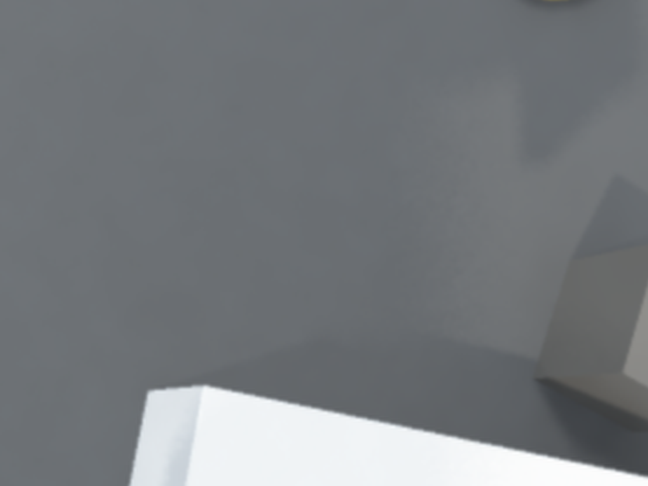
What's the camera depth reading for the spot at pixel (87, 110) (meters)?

Close to 0.225 metres.

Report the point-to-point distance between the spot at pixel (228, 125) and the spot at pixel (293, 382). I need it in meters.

Roughly 0.057 metres.

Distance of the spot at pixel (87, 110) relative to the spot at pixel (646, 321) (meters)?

Just about 0.127 metres.

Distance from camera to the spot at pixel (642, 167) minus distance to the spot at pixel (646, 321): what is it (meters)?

It's 0.048 metres farther away.

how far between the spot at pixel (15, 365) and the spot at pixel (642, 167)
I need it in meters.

Approximately 0.167 metres.

